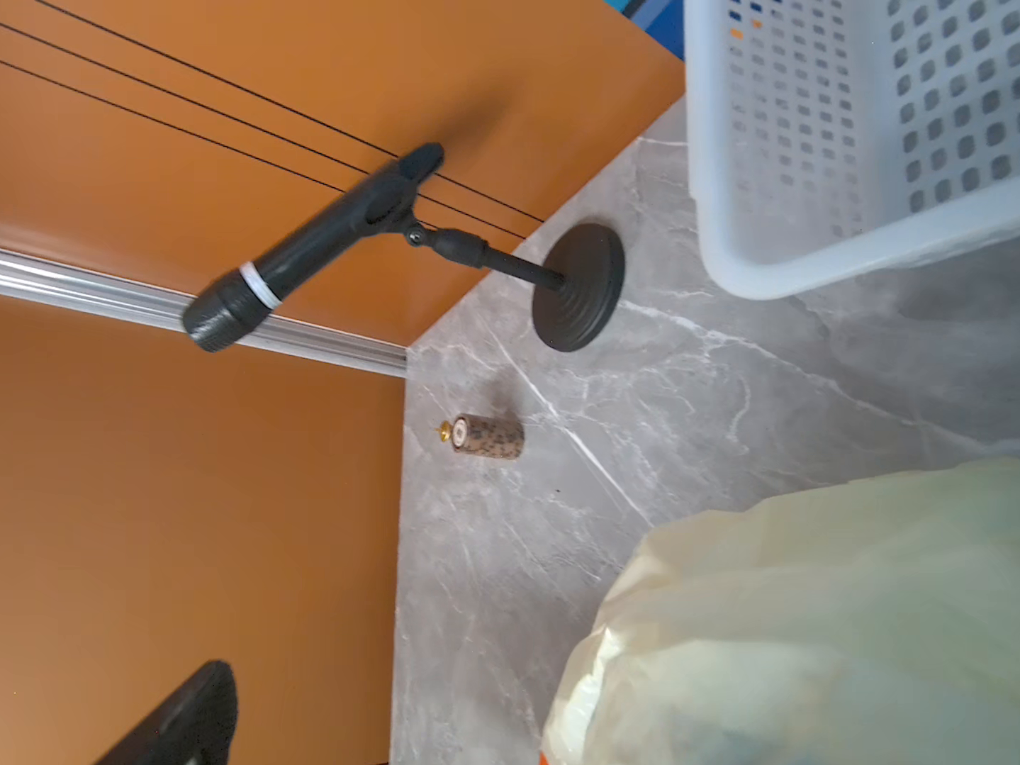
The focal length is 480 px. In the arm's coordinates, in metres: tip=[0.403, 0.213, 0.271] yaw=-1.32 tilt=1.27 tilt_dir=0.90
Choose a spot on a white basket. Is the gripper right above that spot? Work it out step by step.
White basket: pixel (903, 131)
Going straight down, the gripper lands at: (972, 647)
Gap right in the picture ~ 0.050 m (as if seen from straight overhead; perspective puts the point's pixel left of the landing spot)
Gap up in the picture ~ 0.230 m
Picture right, in the arm's axes = (cos(yaw), sin(yaw)) = (cos(-1.32), sin(-1.32)) = (0.248, -0.969)
Picture up, in the arm's axes = (-sin(yaw), cos(yaw)) = (0.969, 0.248)
Move = gap right * picture right + gap up * picture up = 0.050 * (0.248, -0.969) + 0.230 * (0.969, 0.248) = (0.235, 0.009) m
Goal = tip + move = (0.403, 0.213) + (0.235, 0.009) = (0.638, 0.222) m
Distance to move = sqrt(0.235**2 + 0.009**2) = 0.235 m
Lined up (within 0.02 m)? 0.235 >= 0.02, so no
